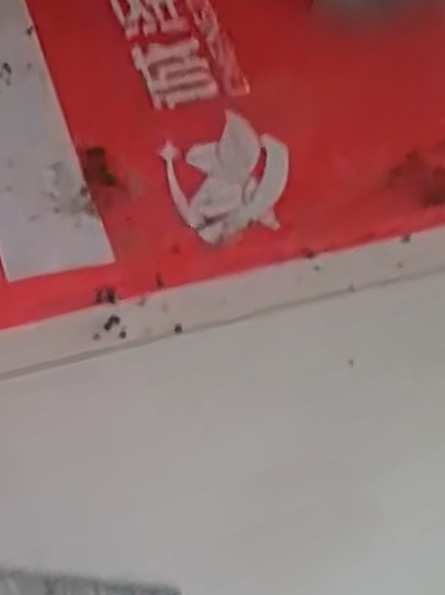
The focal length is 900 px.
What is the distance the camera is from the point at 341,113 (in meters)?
0.775

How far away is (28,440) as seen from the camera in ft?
2.020

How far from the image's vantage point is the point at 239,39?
811 millimetres

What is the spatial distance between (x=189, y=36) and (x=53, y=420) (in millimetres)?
379

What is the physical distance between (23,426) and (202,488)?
0.132m

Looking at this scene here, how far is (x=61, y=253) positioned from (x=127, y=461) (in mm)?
167

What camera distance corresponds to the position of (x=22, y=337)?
64.9cm

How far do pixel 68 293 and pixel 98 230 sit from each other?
5.7 cm

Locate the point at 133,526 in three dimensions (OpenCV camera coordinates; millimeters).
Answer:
(-59, 153, 589)

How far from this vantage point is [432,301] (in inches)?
27.45

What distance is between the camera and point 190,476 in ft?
2.008

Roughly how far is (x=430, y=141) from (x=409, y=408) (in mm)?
243

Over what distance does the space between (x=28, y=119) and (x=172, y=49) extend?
14.8cm

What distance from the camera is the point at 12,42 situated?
784 millimetres

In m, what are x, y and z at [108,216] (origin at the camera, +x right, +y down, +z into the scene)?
(-0.091, -0.064, 0.717)

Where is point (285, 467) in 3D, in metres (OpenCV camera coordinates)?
(0.044, 0.119, 0.622)

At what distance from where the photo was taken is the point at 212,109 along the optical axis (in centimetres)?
77.8

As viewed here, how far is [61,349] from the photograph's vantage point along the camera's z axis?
649 mm
